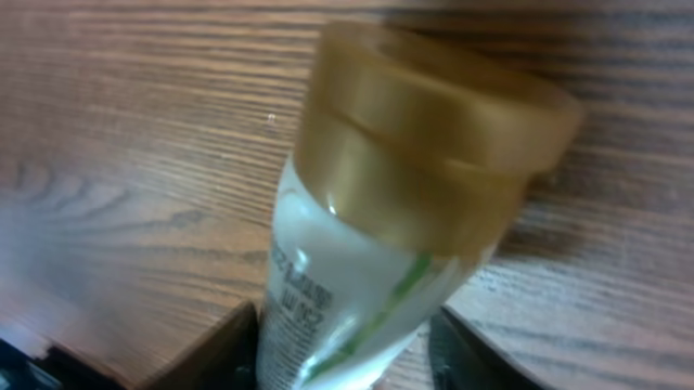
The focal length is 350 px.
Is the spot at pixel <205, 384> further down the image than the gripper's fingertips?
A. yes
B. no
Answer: A
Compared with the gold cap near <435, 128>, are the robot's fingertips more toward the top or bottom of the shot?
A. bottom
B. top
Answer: A
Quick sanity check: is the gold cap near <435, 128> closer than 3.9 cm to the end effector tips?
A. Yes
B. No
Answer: B
